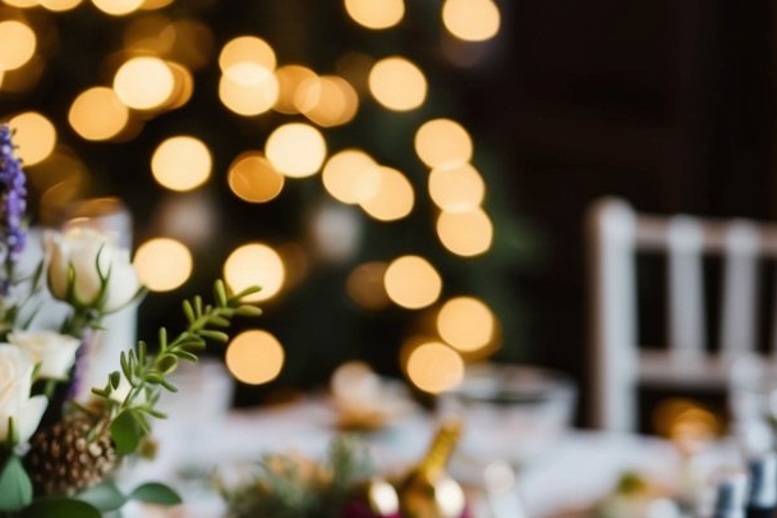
1. Find the depth of the purple lavender sprig at <8, 214>. Reply in plain English.
Estimated at 109 centimetres.
2. Find the depth of the spot at <507, 411>. Reply in plain English.
Estimated at 171 centimetres.
3. Find the depth of the spot at <725, 512>. Reply in plain English.
Estimated at 128 centimetres.
4. Find the depth of the spot at <28, 389>. Reply in plain English.
Estimated at 109 centimetres.
